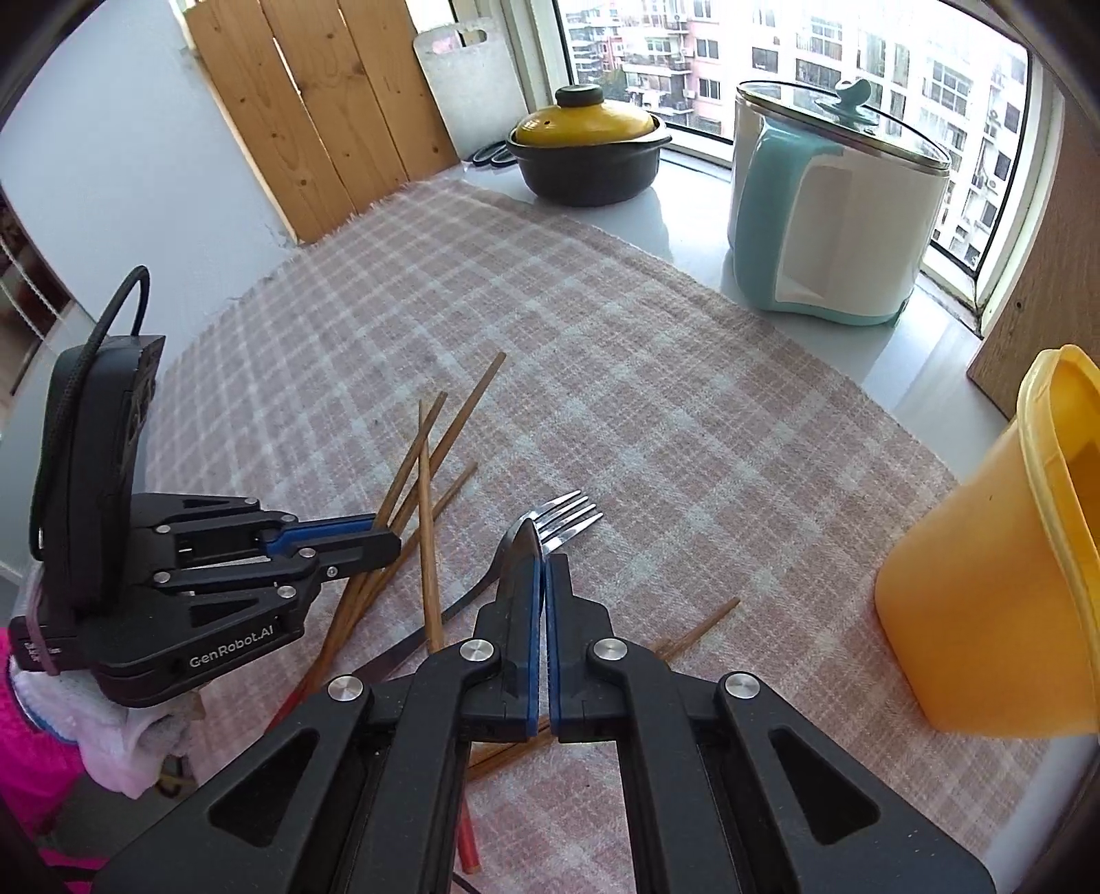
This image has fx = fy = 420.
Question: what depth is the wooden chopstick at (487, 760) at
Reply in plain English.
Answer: I'd say 16.1 cm.

